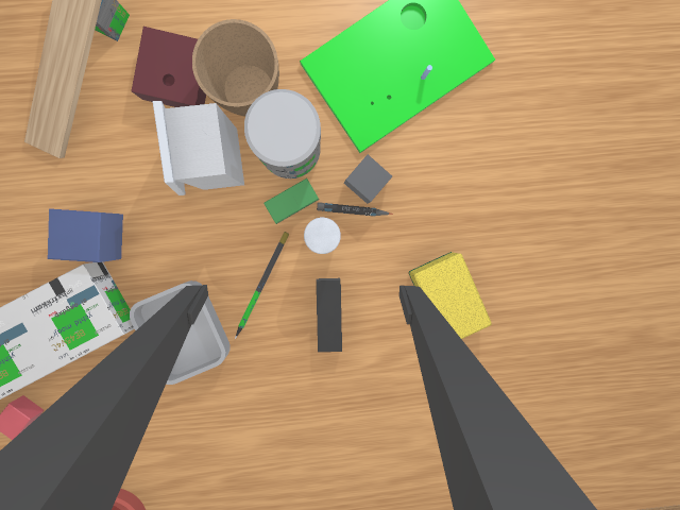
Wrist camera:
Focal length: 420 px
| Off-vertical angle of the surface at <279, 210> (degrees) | 90 |
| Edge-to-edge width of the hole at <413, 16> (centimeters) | 3.2 |
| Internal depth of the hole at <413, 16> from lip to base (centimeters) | 0.8 |
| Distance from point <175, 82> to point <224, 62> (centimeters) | 6.0 |
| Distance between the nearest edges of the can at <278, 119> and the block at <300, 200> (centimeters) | 0.5 |
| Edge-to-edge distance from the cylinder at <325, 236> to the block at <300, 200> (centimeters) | 2.0 |
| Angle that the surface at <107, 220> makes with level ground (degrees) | 90 |
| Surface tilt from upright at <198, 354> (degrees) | 90 |
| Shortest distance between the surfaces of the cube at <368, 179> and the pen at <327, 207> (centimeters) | 0.4 |
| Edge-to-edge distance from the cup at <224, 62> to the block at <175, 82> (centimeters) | 1.0 |
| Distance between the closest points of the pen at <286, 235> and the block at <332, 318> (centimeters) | 5.4 |
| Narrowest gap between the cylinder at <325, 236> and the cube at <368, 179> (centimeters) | 4.6 |
